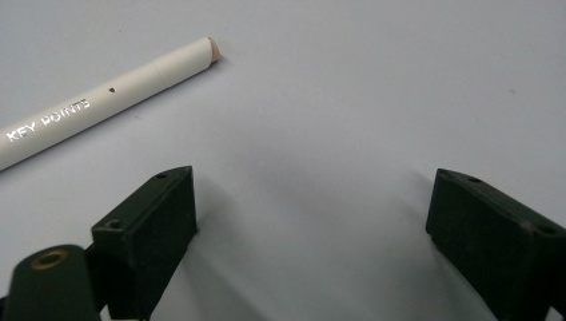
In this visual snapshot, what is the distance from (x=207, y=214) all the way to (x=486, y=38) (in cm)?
16.2

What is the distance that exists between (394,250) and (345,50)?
97 millimetres

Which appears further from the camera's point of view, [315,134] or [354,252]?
[315,134]

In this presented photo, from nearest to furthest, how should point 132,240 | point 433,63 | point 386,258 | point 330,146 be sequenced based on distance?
1. point 132,240
2. point 386,258
3. point 330,146
4. point 433,63

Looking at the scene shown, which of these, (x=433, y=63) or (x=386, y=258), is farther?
(x=433, y=63)

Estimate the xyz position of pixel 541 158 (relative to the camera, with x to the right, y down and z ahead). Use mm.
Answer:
(103, -1, 115)

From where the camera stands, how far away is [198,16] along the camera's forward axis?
156 millimetres

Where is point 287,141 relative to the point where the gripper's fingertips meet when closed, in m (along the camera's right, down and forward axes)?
(-0.007, -0.014, 0.006)

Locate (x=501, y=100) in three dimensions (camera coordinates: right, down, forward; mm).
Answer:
(98, -26, 129)

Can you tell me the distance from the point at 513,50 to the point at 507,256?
0.428ft

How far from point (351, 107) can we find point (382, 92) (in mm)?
17

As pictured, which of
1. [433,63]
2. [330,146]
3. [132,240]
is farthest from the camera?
[433,63]

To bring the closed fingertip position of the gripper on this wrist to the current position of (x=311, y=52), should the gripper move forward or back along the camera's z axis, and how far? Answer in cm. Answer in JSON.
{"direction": "forward", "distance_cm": 3.1}

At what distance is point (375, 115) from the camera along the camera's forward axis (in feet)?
0.410

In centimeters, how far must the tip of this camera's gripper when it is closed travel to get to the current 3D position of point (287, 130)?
2.2

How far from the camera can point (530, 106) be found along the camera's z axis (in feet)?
0.417

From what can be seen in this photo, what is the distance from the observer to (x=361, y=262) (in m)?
0.097

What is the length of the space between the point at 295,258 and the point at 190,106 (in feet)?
0.256

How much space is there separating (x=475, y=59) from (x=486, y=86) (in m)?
0.017

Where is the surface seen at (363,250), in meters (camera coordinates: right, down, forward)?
(0.028, 0.031, 0.099)

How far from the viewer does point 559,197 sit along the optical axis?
10.7cm

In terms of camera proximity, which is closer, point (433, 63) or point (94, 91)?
point (94, 91)

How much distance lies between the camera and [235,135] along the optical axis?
0.393 feet

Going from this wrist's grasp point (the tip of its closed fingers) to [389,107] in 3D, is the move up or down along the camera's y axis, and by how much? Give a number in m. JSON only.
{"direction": "up", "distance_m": 0.030}

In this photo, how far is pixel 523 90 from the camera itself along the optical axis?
132 millimetres

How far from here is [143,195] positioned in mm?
69

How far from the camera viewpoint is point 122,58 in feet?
0.462
